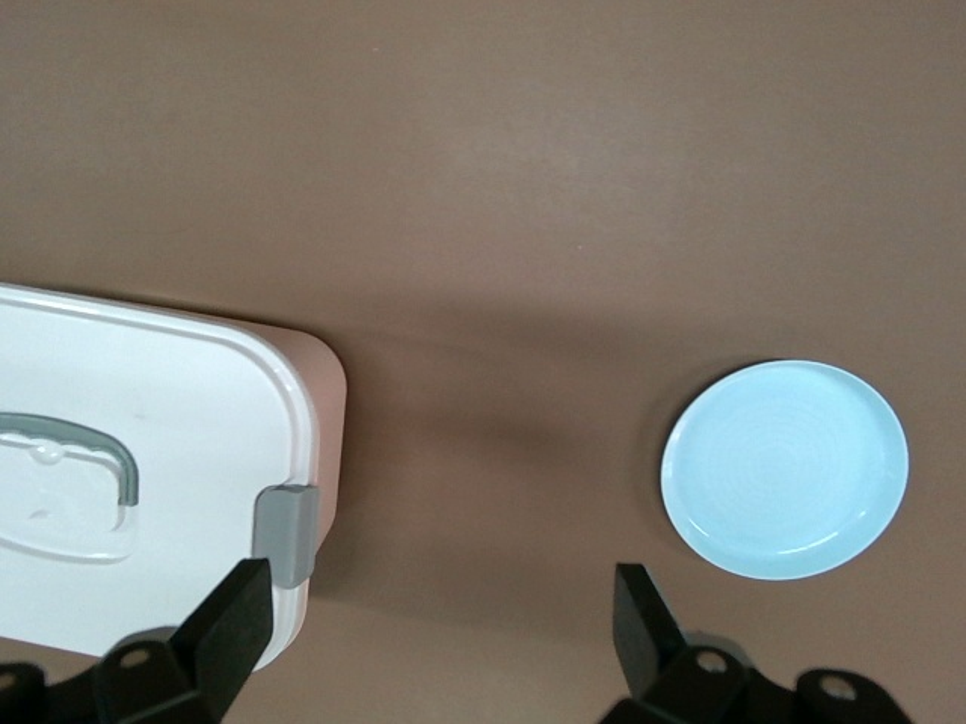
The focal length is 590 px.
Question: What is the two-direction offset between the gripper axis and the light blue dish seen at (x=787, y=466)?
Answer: The gripper should go 10.1 inches to the right and 2.3 inches down.

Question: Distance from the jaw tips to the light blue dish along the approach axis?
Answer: 11.7 inches ahead.

